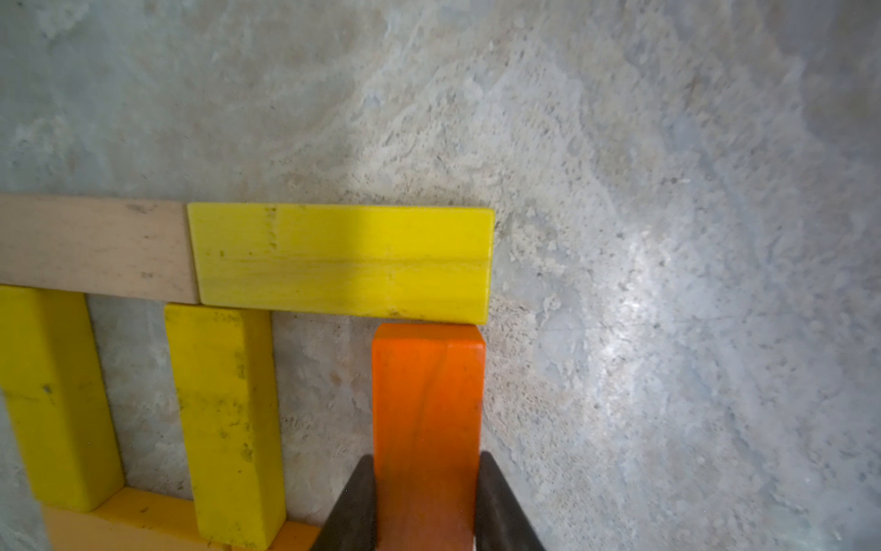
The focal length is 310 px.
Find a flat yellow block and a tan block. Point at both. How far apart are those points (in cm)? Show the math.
Flat yellow block: pixel (342, 259), depth ≈ 8.7 cm
Tan block: pixel (92, 246), depth ≈ 9.9 cm
Offset in the image plane ≈ 8.4 cm
Depth offset = 9.9 - 8.7 = 1.2 cm
Distance = sqrt(offset in the image plane^2 + depth offset^2) = sqrt(8.4^2 + 1.2^2) = 8.5 cm
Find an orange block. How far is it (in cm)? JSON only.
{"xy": [426, 396], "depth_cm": 7.9}
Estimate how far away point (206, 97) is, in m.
0.091
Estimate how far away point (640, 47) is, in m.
0.076
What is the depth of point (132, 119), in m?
0.096
